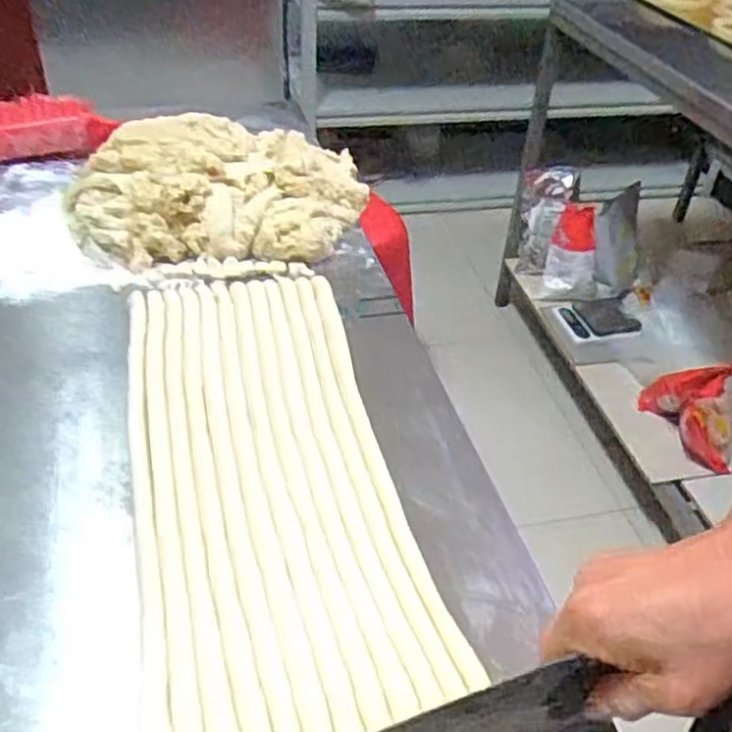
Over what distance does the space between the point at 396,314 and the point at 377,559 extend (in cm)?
28.1

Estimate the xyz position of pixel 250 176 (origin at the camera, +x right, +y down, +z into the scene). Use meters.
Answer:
(-0.123, -0.202, 0.785)

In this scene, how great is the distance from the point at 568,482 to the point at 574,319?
1.298 feet

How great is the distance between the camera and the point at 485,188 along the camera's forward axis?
2667 mm

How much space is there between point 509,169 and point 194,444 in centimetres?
230.7

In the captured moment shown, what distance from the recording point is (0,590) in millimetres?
465

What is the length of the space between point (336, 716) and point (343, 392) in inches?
10.14

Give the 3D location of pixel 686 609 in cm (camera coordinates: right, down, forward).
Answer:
(13.8, 10.5, 31.8)

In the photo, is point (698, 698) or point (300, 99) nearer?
point (698, 698)

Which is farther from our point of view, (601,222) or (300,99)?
(300,99)

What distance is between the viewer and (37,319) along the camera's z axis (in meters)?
0.685

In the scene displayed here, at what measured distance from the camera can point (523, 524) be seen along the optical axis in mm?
1606

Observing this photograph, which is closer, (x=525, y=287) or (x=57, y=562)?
(x=57, y=562)

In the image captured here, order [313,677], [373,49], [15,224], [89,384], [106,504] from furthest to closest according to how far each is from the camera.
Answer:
[373,49] → [15,224] → [89,384] → [106,504] → [313,677]

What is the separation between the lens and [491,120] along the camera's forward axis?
8.167ft

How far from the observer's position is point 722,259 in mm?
1873

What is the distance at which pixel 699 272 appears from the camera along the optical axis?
73.59 inches

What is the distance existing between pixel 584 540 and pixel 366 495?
117.6 centimetres

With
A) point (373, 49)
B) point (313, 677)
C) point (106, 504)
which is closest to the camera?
point (313, 677)

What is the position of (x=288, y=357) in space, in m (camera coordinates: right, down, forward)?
(-0.065, -0.007, 0.618)

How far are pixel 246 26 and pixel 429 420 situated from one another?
7.738 feet

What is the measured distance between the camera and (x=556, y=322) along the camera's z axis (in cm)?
178.8

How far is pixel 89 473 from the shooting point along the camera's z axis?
0.536 meters
